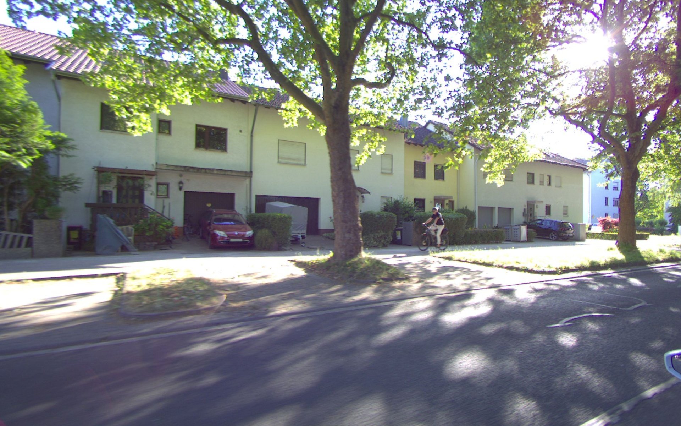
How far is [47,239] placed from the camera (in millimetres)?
10825

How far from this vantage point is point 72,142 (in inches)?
457

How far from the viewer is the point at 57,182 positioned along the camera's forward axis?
11.7 meters

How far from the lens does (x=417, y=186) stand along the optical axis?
26713mm

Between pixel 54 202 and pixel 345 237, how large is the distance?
10013mm

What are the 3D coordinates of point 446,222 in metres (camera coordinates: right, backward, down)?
(4.71, -15.95, 0.29)

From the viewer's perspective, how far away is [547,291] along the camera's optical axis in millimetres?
7069

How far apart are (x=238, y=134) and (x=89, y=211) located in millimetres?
7772

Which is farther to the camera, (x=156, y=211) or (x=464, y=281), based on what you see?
(x=156, y=211)

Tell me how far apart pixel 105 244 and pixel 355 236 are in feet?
28.5

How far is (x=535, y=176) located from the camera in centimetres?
3232

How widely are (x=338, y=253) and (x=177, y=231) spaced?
11.5 m

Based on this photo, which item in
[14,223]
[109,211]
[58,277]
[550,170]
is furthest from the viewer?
[550,170]

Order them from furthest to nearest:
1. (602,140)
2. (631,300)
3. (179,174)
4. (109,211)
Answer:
1. (602,140)
2. (179,174)
3. (109,211)
4. (631,300)

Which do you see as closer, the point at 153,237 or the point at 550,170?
the point at 153,237

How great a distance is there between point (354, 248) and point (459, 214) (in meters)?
12.8

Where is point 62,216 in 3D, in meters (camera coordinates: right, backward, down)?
(-10.85, -13.52, 0.05)

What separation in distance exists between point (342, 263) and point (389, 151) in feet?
54.5

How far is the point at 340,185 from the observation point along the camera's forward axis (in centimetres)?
860

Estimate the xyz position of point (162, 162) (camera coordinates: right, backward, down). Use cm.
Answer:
(-807, -1562, -230)

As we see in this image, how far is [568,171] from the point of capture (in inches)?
1390

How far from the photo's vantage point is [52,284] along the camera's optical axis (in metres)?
6.79

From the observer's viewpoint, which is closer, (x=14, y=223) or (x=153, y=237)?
(x=14, y=223)
